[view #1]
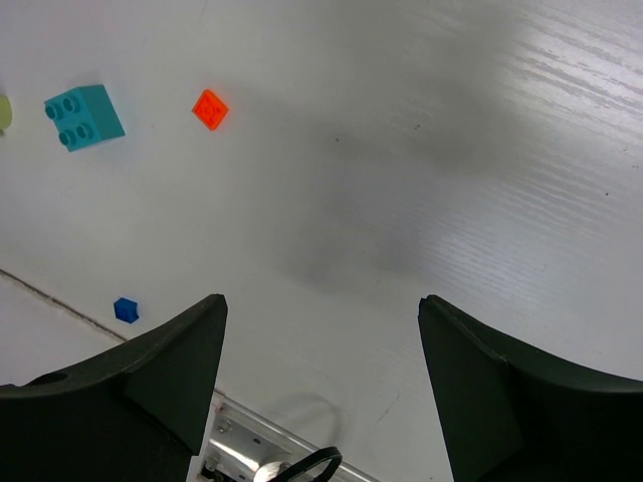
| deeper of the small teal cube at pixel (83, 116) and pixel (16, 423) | small teal cube at pixel (83, 116) |
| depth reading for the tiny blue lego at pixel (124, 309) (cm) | 31.4 |
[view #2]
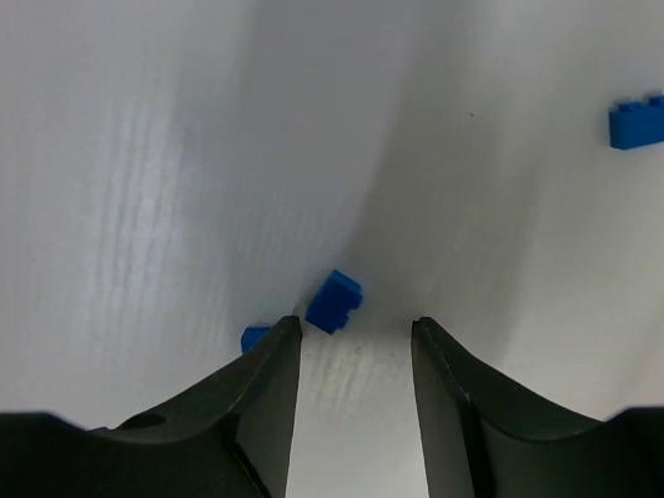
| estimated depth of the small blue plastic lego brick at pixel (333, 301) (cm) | 14.2 |
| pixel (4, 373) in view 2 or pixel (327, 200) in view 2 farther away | pixel (4, 373) in view 2 |
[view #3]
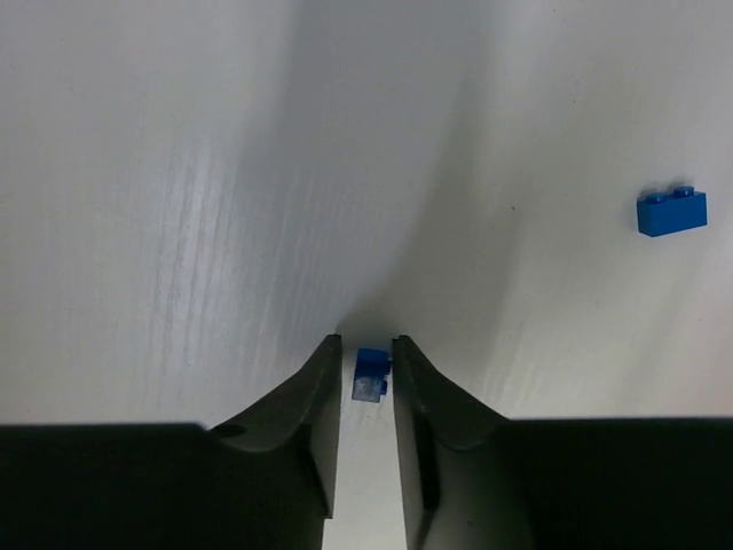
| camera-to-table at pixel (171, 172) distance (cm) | 13.2 |
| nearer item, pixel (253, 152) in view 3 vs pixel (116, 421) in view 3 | pixel (253, 152) in view 3 |
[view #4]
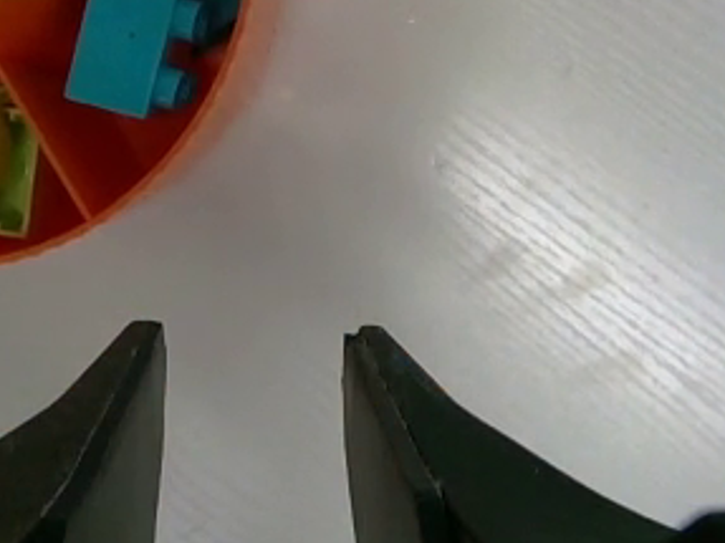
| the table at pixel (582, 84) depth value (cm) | 29.8 |
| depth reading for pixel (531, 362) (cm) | 31.2 |
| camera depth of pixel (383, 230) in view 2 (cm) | 13.8 |
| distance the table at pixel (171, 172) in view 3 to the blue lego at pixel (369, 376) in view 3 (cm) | 8.5 |
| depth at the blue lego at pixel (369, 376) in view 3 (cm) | 14.1 |
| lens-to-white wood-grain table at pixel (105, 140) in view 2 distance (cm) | 13.4 |
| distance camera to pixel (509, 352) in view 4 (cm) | 31.2 |
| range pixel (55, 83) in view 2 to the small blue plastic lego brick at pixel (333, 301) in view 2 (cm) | 9.2 |
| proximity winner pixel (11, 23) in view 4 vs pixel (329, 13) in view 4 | pixel (11, 23) in view 4 |
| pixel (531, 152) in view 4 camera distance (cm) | 30.2 |
